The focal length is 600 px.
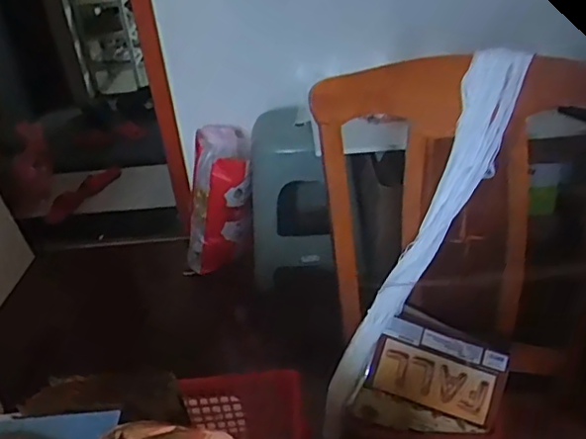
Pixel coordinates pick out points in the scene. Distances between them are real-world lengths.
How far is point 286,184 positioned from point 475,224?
1165mm

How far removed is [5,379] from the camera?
4.928ft

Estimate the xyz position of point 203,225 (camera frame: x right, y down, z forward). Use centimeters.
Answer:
(-33.2, 2.4, 222.1)

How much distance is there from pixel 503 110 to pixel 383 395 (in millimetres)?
488

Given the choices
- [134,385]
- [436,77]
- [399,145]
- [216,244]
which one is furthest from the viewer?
[216,244]

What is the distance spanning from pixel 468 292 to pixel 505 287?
86 mm

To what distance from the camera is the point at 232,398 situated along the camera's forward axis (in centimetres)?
105.6

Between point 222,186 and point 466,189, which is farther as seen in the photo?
point 222,186

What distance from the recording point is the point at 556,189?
2.666 m

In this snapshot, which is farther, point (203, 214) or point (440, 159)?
point (203, 214)

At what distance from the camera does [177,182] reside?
101.38 inches

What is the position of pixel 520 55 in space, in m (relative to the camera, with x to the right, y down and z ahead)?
(0.362, -0.261, 0.953)

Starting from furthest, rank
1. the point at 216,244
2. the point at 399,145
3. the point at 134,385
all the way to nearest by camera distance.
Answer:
the point at 216,244, the point at 399,145, the point at 134,385

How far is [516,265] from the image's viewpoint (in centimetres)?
112.6

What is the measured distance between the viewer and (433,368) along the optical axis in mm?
941

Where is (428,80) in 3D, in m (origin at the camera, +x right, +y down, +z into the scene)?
(0.229, -0.236, 1.017)

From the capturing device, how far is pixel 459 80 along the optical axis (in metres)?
1.050

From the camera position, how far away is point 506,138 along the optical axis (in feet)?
3.168

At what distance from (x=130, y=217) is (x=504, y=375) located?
7.134 ft

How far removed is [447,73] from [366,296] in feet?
3.642

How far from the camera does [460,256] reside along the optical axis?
1049 millimetres

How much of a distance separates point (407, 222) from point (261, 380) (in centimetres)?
37.7
